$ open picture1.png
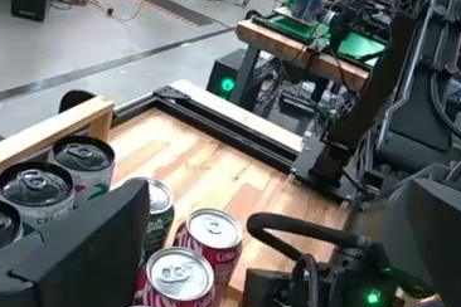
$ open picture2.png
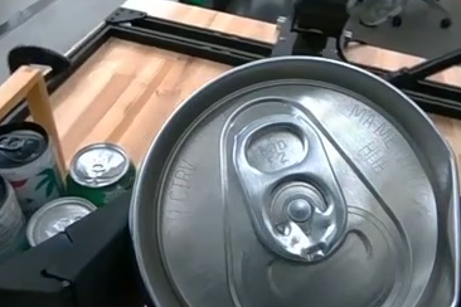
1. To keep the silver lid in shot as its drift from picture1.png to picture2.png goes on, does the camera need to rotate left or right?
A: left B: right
A
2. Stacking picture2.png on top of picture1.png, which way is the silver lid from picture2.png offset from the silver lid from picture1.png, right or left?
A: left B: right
A
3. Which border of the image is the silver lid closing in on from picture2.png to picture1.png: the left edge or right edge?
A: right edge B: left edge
A
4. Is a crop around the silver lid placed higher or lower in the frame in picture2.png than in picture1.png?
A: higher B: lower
A
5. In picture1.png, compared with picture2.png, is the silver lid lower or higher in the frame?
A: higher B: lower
B
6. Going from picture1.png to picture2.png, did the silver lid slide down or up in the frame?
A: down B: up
B
